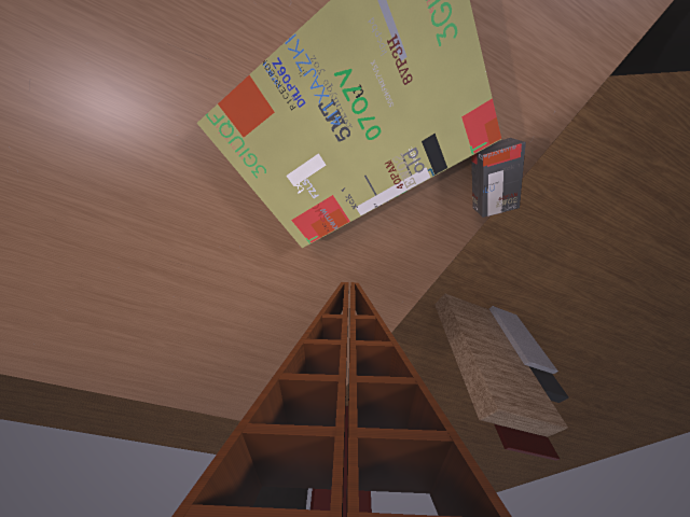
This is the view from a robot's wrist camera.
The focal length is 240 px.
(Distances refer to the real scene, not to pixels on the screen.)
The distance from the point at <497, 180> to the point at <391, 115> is 5.0in.
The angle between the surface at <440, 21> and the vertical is 90°.
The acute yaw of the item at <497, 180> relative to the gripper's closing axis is 72°.
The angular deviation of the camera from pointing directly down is 35°.
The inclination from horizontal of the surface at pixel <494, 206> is 0°.
